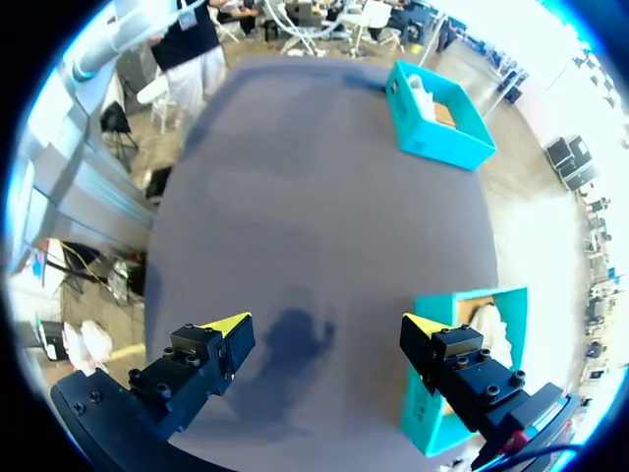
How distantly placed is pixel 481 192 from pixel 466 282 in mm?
328

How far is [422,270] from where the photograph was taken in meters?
0.448

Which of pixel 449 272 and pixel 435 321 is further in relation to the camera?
pixel 449 272

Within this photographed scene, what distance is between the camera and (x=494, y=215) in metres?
1.557

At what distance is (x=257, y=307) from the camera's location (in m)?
0.383

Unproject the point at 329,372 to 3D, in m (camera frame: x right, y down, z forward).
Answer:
(0.003, 0.269, 0.367)

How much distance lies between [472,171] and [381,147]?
0.355 m

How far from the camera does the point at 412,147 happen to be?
509 mm

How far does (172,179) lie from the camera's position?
425 mm

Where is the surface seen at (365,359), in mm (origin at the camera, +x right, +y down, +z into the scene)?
(77, 248, 382)

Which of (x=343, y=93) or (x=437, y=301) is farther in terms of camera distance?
(x=343, y=93)

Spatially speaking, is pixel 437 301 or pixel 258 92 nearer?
pixel 437 301

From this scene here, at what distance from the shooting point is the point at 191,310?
1.173 feet

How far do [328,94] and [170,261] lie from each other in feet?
2.223

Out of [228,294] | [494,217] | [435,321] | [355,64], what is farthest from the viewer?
[494,217]

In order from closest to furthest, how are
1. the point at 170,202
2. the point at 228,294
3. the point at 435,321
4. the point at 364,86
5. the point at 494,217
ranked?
the point at 435,321
the point at 228,294
the point at 170,202
the point at 364,86
the point at 494,217

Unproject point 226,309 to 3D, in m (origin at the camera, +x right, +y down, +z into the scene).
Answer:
(-0.209, 0.138, 0.372)

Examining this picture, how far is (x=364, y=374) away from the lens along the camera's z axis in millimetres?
373

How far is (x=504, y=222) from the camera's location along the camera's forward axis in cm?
156.6

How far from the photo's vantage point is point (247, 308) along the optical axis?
379 millimetres

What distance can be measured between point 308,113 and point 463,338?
0.638 meters

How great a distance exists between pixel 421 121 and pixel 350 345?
0.542 m

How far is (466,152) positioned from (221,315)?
2.538 feet
